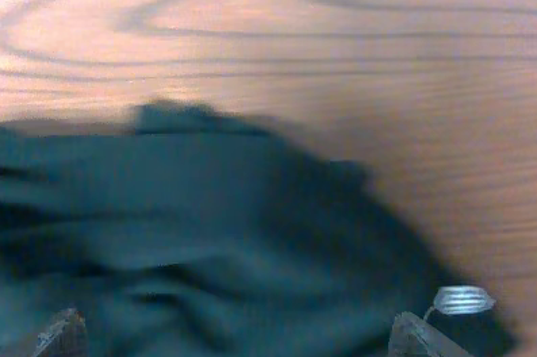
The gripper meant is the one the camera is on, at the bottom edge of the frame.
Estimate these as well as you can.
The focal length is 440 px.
Q1. Forward distance along the tool axis, fingertips to the black fabric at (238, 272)?
A1. Roughly 0.141 m

Q2. Determine whether the gripper is lined up with the black fabric to a tolerance of 0.05 m. Return a boolean.
A2. False

